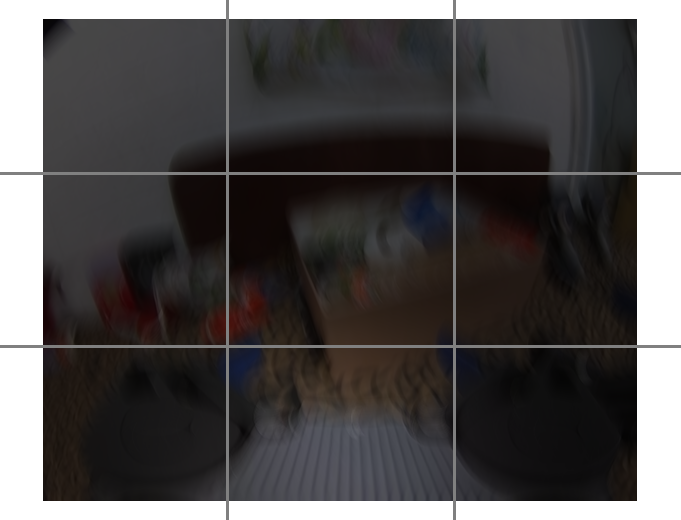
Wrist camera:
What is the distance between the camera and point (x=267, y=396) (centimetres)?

27.8 cm

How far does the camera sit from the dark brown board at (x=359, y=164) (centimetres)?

44.7 cm

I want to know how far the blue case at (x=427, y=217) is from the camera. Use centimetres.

36.5 cm

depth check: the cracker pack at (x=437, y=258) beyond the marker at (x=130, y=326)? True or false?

False

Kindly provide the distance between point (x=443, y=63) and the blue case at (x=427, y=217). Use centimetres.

30.9 cm

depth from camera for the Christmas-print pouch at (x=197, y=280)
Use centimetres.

38.8 cm

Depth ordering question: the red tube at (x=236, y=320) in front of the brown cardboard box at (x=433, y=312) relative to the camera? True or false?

False

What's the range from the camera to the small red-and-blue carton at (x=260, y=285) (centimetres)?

42.3 cm

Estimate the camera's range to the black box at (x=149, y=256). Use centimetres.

38.3 cm

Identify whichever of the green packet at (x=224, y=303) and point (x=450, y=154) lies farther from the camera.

Point (x=450, y=154)

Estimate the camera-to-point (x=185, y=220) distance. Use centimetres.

40.7 cm

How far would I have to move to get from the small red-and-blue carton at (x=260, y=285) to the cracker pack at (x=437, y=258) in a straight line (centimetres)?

27.2 cm

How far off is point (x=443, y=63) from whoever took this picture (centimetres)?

37.7 cm

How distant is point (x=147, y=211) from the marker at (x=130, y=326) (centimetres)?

20.3 cm

